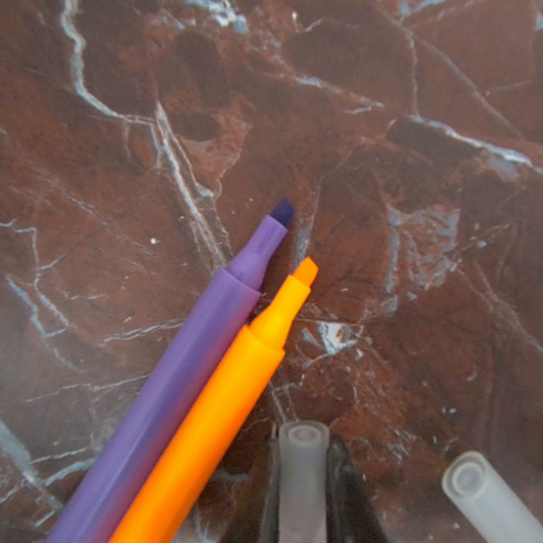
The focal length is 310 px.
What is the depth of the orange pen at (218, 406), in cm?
8.9
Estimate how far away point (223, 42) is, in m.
0.103
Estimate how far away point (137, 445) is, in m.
0.086
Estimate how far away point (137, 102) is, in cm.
10.2
